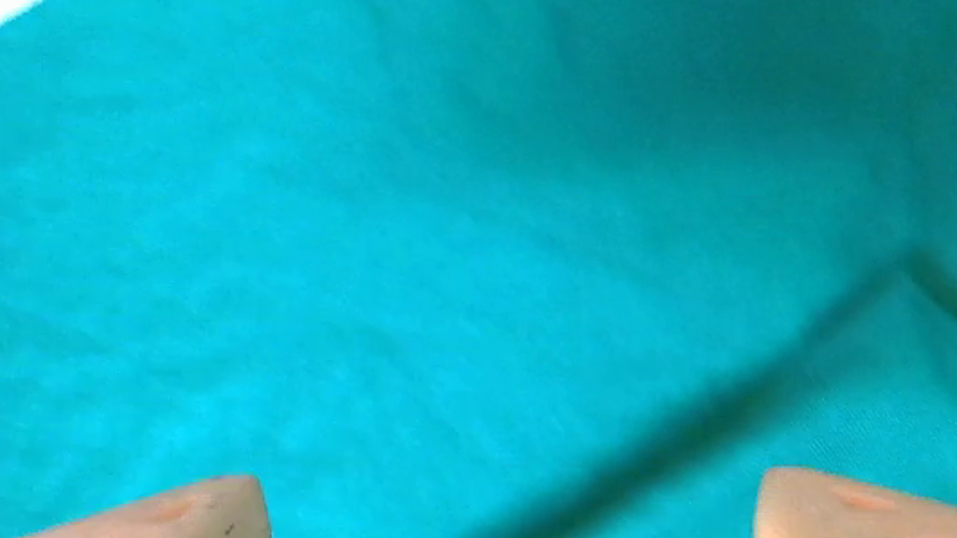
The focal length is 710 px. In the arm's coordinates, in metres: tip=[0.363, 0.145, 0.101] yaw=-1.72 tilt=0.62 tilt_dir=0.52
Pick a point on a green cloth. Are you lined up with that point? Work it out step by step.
Green cloth: pixel (520, 182)
Spot straight below the gripper: (649, 392)
Error right in the image ≈ -0.032 m
Error up in the image ≈ 0.053 m
Image right, in the arm's axes = (cos(yaw), sin(yaw)) = (cos(-1.72), sin(-1.72)) = (-0.149, -0.989)
Image up, in the arm's axes = (-sin(yaw), cos(yaw)) = (0.989, -0.149)
Move = error right × image right + error up × image up = -0.032 × (-0.149, -0.989) + 0.053 × (0.989, -0.149) = (0.057, 0.024) m
Target = tip + move = (0.363, 0.145) + (0.057, 0.024) = (0.420, 0.169) m
Distance to move = √(0.057² + 0.024²) = 0.062 m
Lined up (within 0.02 m)? 0.062 ≥ 0.02, so no
